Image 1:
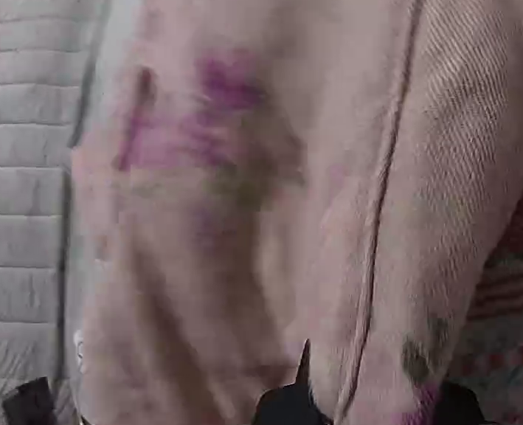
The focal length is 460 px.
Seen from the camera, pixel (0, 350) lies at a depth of 103.2 centimeters.
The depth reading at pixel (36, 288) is 111.1 centimeters.
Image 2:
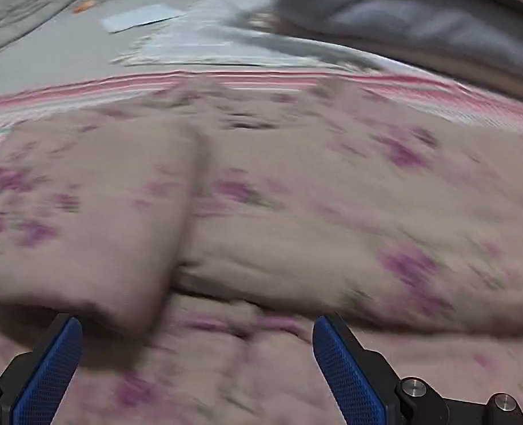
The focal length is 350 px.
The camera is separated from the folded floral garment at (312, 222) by 21.5 centimeters.
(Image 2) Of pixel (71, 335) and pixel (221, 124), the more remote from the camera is pixel (221, 124).
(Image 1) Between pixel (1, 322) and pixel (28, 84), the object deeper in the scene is pixel (28, 84).
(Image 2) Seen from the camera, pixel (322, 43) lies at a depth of 55.2 centimeters.
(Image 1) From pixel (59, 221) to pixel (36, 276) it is 16.4 centimeters.
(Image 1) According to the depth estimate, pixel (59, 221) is 119.0 centimeters from the camera.
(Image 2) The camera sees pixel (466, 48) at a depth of 48.3 centimeters.
